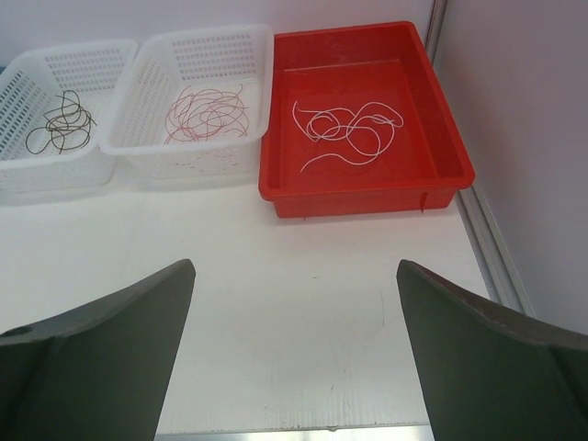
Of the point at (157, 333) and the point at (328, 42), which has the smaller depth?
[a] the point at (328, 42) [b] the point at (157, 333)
[b]
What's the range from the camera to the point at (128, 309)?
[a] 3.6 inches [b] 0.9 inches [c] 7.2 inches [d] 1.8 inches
[a]
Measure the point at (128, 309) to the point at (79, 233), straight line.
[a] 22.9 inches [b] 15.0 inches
[a]
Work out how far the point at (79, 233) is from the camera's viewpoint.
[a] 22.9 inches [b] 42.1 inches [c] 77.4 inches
[a]
